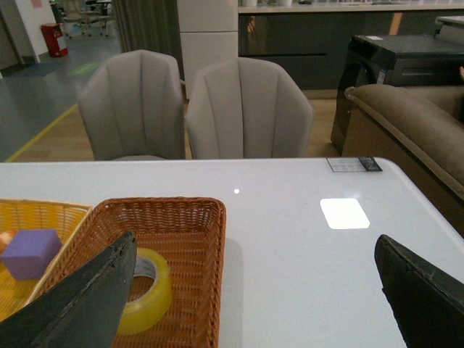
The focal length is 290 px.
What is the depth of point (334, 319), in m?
0.44
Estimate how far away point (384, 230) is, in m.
0.60
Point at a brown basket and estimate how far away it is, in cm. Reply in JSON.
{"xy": [182, 218], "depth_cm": 53.7}
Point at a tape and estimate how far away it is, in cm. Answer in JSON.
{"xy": [148, 293], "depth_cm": 37.5}
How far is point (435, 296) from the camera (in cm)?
7.3
